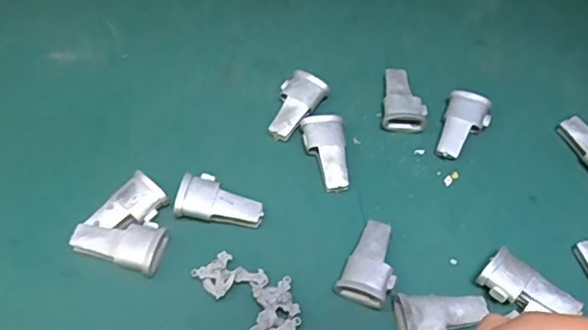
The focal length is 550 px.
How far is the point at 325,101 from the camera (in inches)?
19.07

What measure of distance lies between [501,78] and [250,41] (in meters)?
0.234

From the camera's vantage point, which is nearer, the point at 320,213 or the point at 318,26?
the point at 320,213

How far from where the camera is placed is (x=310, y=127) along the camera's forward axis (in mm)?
455

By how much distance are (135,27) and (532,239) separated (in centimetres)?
39.3

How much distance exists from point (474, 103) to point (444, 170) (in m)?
0.068

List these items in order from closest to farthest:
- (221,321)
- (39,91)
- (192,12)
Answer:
(221,321)
(39,91)
(192,12)

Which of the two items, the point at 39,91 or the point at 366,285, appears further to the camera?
the point at 39,91

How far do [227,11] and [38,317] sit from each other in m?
0.319

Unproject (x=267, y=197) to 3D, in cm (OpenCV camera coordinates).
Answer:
(-2.0, 2.6, 42.9)

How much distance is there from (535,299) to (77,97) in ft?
1.280

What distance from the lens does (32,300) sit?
0.379 meters

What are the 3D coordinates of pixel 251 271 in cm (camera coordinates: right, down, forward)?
(-3.0, 7.6, 39.3)

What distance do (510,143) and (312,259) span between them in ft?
0.659

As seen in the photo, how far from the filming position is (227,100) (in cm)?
48.0

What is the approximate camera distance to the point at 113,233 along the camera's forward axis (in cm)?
39.3

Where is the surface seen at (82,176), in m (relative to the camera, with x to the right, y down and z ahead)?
(-0.165, 0.009, 0.432)

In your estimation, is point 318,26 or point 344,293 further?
point 318,26

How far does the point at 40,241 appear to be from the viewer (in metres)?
0.401

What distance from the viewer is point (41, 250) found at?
39.8 cm

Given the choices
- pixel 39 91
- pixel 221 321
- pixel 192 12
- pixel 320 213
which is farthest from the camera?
pixel 192 12

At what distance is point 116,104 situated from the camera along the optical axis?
0.473 metres

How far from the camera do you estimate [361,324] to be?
1.231 feet
